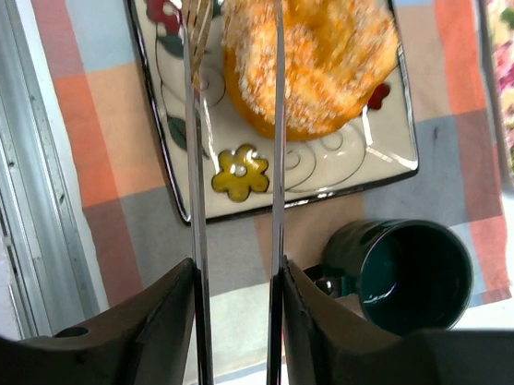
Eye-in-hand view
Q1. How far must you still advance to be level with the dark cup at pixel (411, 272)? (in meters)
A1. 0.088 meters

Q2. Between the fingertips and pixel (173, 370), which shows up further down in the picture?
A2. pixel (173, 370)

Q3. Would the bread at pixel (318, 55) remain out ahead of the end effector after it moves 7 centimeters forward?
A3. yes

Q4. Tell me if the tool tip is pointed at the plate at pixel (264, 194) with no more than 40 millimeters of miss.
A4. no

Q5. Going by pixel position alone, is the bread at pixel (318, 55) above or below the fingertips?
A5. above

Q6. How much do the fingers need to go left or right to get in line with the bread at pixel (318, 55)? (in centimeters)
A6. 4.9 centimeters to the right

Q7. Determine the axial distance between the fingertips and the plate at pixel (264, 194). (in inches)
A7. 5.2 inches

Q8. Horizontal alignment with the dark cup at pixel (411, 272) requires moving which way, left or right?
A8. right

